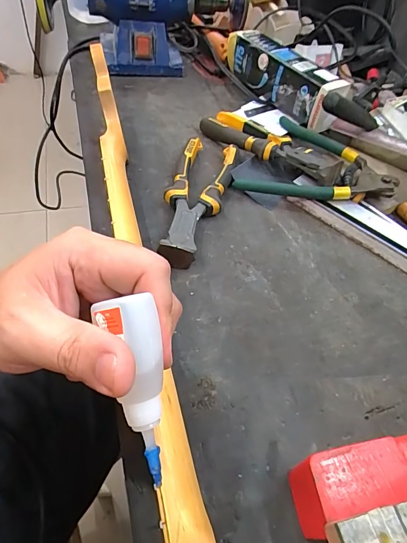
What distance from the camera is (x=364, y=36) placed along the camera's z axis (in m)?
0.718

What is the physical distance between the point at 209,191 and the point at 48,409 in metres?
0.321

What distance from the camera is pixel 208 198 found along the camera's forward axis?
39.5 centimetres

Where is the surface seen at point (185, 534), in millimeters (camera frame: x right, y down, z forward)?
(-9, 132, 181)

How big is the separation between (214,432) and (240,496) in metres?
0.044

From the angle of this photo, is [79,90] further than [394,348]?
Yes

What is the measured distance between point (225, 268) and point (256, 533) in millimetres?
220

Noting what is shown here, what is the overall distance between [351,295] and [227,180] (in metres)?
0.192

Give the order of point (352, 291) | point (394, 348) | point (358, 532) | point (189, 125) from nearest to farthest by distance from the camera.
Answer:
point (358, 532) < point (394, 348) < point (352, 291) < point (189, 125)

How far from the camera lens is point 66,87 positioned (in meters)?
1.975

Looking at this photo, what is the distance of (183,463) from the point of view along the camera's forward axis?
206 millimetres

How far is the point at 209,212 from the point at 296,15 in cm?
53.6

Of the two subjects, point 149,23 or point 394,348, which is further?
point 149,23

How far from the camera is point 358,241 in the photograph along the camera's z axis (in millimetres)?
409

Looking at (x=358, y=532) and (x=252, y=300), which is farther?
(x=252, y=300)

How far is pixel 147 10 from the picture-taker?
548 mm

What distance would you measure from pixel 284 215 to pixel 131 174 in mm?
197

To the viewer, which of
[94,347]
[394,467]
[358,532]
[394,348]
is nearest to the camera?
[94,347]

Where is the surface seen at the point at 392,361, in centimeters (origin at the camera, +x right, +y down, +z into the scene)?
(16.9, 8.1, 32.2)

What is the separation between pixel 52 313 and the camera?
17.5 cm

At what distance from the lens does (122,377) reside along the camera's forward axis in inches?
5.76

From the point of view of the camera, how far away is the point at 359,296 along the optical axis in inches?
14.30

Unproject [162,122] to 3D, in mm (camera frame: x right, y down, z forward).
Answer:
(-61, -219, 531)
